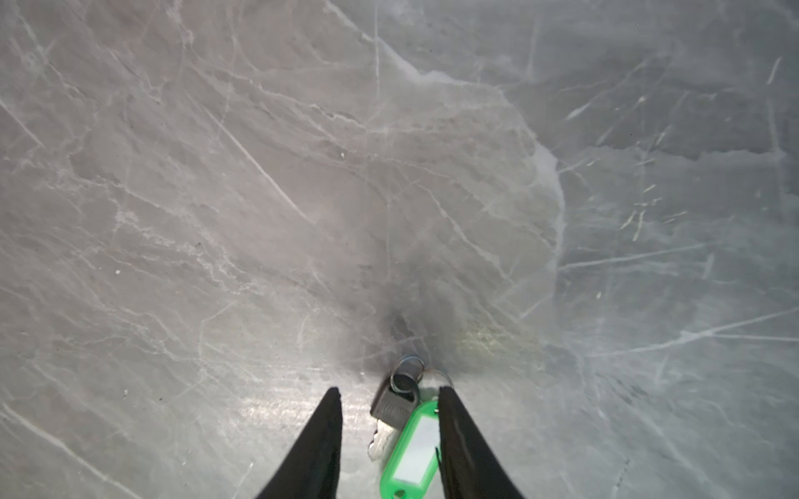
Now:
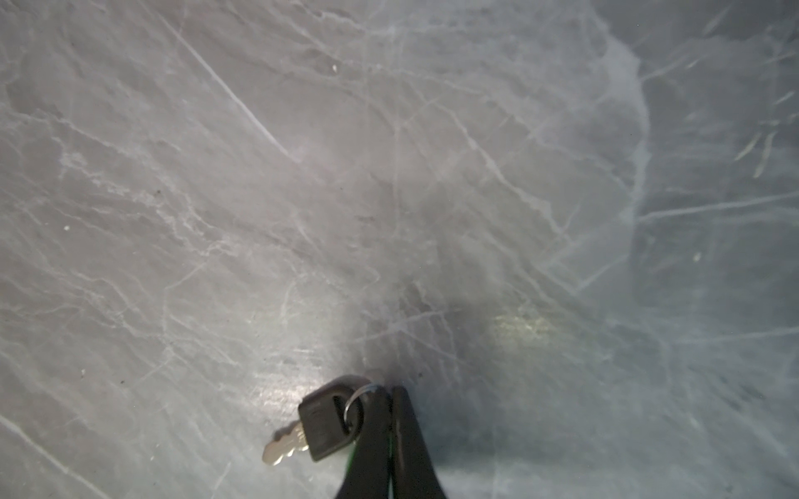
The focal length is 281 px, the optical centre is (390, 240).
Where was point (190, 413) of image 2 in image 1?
[219, 423]
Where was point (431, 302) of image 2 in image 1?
[414, 329]
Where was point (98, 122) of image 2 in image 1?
[149, 188]
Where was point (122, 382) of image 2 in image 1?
[161, 399]
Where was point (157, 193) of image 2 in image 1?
[198, 245]
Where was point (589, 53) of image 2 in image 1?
[523, 153]
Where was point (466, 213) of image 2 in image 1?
[440, 263]
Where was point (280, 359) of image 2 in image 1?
[296, 376]
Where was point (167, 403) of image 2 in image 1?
[199, 415]
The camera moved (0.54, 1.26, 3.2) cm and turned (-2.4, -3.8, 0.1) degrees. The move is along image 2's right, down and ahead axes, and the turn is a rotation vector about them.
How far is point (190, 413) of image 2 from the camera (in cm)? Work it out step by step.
Match in image 1: (219, 423)
Lens distortion: small, but non-square pixels can throw off triangulation
Depth by eye ≈ 10.5 cm
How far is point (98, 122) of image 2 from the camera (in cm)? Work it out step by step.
Match in image 1: (149, 188)
Lens distortion: small
With the camera's turn undone = (149, 188) rotated by (2.4, 3.8, -0.1) degrees = (178, 179)
Disparity in x = 178 − 98 = 80 px
Pixels from centre = 178 − 390 = -212 px
Depth = (focal length × move right − pixels from centre × move ahead) / disparity = (281 × 0.54 − (-212) × 3.2) / 80 = (151.74 − (-678.4)) / 80 = 830.14 / 80 = 10.4 cm
